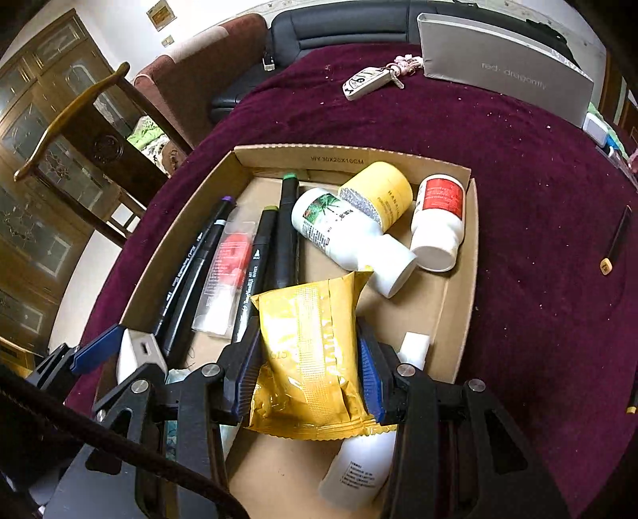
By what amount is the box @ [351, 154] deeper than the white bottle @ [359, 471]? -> 8.0 cm
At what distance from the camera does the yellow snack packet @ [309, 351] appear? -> 9.7 cm
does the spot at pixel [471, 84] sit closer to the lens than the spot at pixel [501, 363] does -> No
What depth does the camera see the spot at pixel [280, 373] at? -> 9.7 cm
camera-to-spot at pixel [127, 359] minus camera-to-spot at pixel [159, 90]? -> -61.0 cm
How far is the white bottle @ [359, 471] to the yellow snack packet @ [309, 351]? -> 6.3 cm
